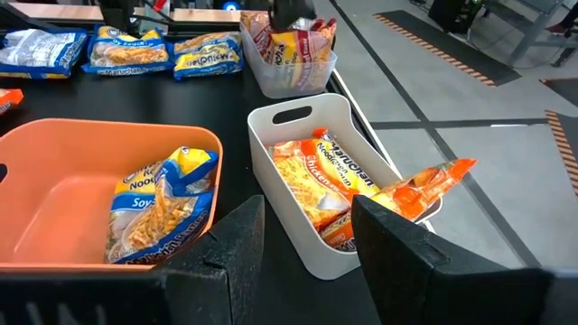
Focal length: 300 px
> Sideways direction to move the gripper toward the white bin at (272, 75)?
left
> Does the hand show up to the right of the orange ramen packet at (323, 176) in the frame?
No
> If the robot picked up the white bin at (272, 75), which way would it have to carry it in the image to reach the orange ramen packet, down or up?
down
